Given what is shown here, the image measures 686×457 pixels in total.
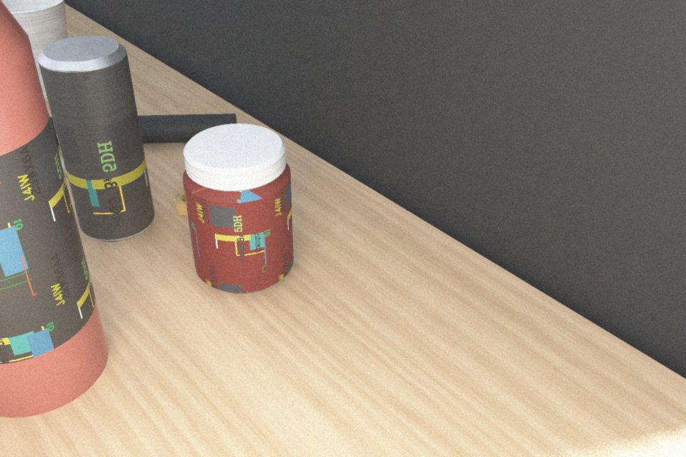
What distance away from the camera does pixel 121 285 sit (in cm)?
44.7

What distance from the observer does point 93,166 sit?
0.445 metres

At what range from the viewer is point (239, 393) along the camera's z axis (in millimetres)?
375

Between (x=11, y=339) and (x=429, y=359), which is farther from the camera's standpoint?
(x=429, y=359)

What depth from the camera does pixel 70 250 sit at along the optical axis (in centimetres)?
33.7

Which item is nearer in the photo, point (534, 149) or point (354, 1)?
point (534, 149)

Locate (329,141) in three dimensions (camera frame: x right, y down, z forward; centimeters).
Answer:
(-1.2, -7.5, 59.5)

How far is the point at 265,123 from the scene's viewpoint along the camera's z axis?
66.5cm

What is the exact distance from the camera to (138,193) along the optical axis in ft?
1.556

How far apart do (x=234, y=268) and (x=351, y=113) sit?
0.632 ft

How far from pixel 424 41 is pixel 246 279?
200mm

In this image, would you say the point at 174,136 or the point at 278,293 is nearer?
the point at 278,293

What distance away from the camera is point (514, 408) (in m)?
0.369

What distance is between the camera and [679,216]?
1.214 feet

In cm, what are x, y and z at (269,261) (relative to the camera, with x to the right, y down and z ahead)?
(-4.6, 2.1, 42.9)

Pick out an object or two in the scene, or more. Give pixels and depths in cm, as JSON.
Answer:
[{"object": "can", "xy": [98, 135], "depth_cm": 43.4}]

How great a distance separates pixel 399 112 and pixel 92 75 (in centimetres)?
21.7

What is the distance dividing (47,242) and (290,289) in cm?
16.8
